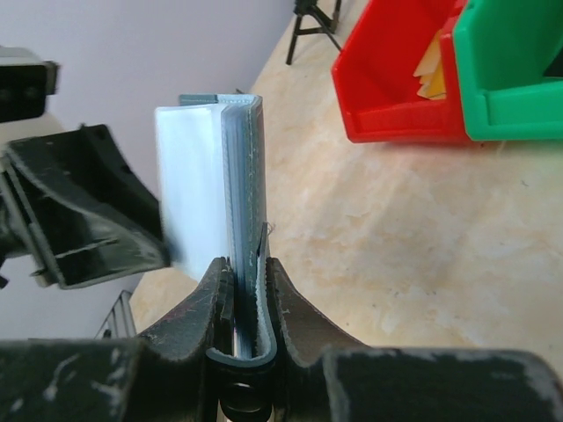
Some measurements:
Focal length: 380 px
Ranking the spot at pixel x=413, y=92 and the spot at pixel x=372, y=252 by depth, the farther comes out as the spot at pixel x=413, y=92.
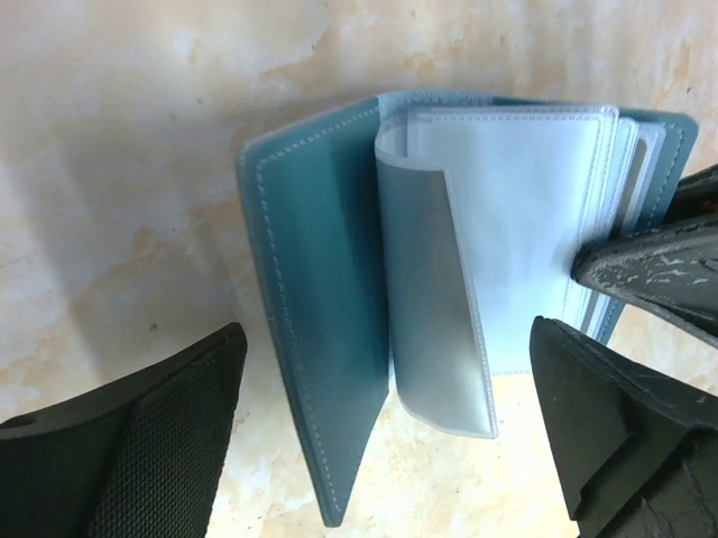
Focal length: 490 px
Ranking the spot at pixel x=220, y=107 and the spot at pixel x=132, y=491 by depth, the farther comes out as the spot at pixel x=220, y=107.
